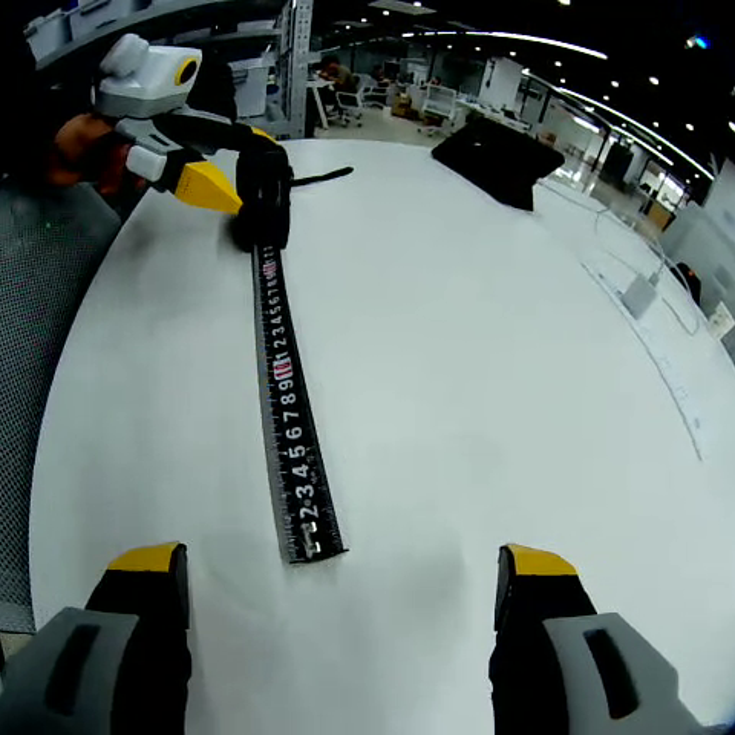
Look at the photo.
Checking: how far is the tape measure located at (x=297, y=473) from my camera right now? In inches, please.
5.7 in
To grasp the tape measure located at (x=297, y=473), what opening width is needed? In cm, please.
2.5 cm
